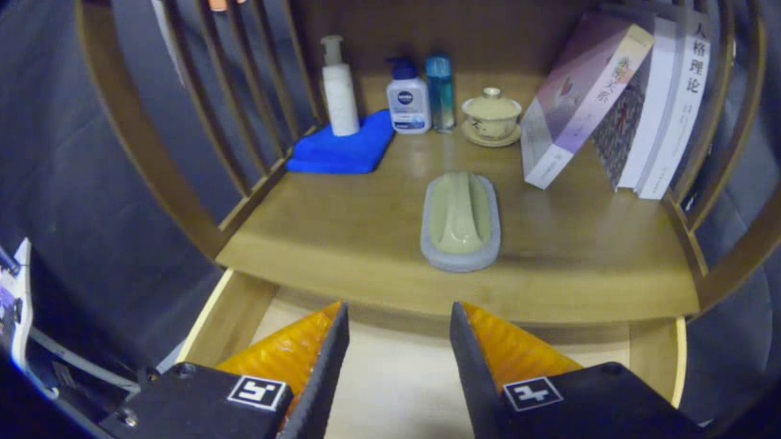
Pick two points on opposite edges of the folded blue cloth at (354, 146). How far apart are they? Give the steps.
Actual size ~ 16.4 cm
Opposite edges: (287, 165), (393, 136)
Size in pixels = sqrt((393 - 287)**2 + (165 - 136)**2) = 110 px
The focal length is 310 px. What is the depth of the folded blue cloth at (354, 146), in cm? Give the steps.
Distance from the camera = focal length * actual size / size in pixels = 310 * 16.4 / 110 = 46.2 cm
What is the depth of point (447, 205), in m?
0.27
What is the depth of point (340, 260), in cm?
29.0
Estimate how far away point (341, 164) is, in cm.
40.9
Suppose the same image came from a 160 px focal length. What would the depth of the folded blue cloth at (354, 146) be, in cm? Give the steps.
Distance from the camera = focal length * actual size / size in pixels = 160 * 16.4 / 110 = 23.9 cm
